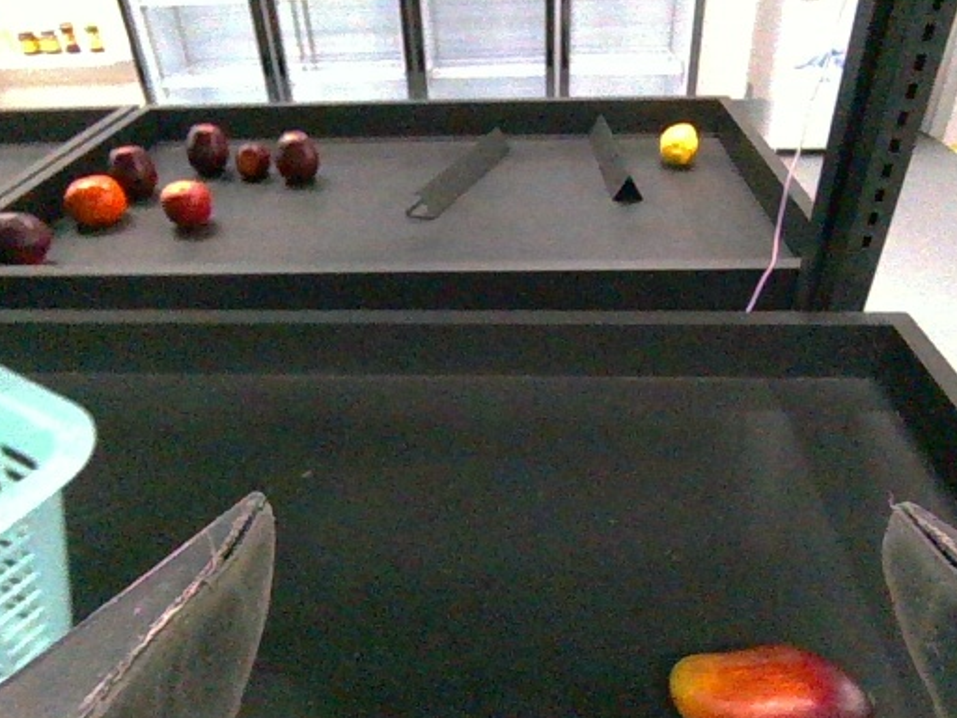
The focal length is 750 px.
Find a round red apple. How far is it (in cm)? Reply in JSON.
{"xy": [187, 202], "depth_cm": 116.9}
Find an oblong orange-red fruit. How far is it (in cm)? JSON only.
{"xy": [771, 700], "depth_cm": 45.7}
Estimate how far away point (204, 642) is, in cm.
8.0
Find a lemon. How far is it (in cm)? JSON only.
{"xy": [679, 140], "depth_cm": 136.4}
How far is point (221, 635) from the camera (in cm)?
8.4
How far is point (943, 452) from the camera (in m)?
0.690
